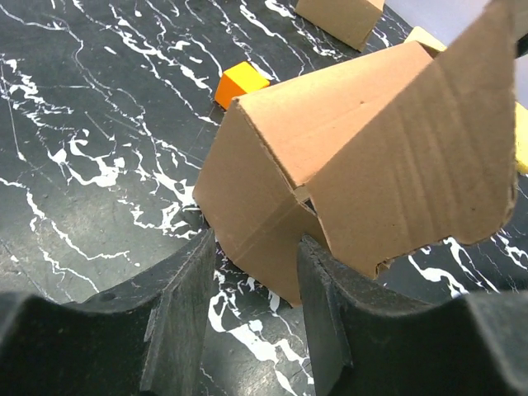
> Say whether the arm needs to shift left or right to align with the plain brown paper box at (394, 138).
Right
> Say whether the arm needs to shift left or right to align with the small orange block.
Left
> Give me the depth of the small orange block. Measure in millimetres.
Approx. 247 mm
